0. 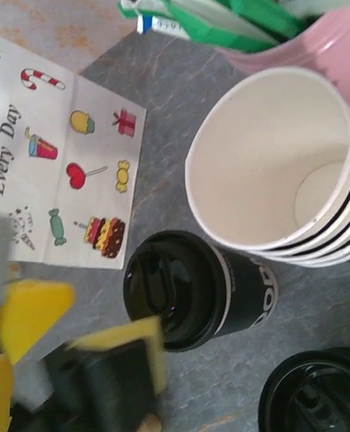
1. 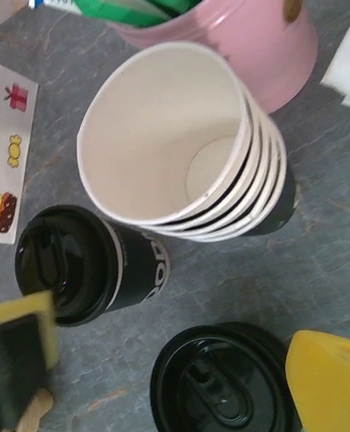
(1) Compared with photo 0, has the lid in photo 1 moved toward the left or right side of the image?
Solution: left
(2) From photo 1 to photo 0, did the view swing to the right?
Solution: no
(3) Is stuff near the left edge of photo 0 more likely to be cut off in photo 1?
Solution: yes
